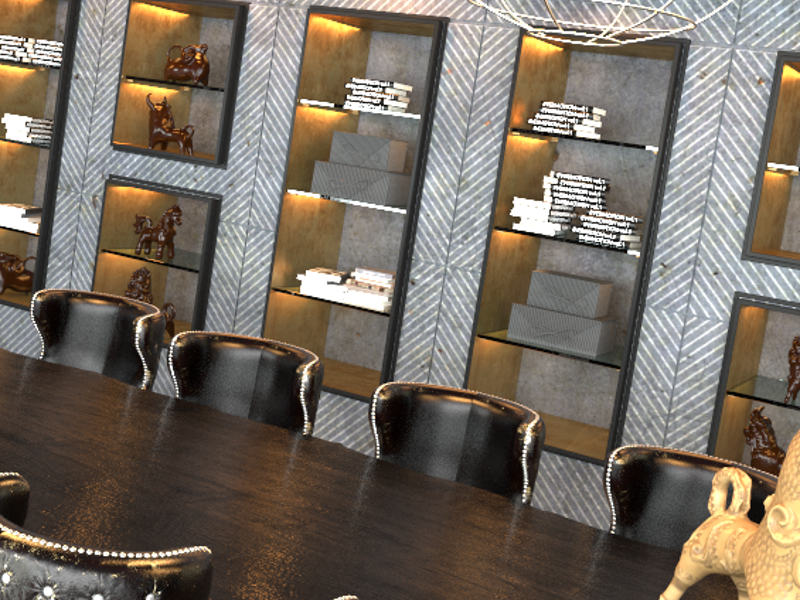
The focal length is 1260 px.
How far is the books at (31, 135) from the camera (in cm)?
719.6
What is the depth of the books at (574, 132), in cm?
562.8
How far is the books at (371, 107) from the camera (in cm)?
612.9
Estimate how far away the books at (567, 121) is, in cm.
564.3
